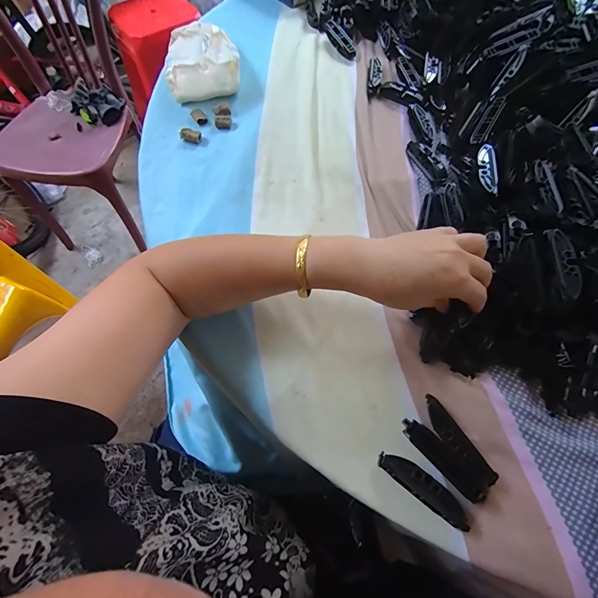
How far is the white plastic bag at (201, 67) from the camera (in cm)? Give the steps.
Edges: (199, 20), (199, 101)
Physical size ≈ 12.1 cm
Apparent size = 101 − 20 = 81 px
Focal length ≈ 330 px
Distance from the camera = focal length × physical size ÷ apparent size = 330 × 12.1 ÷ 81 = 49.3 cm
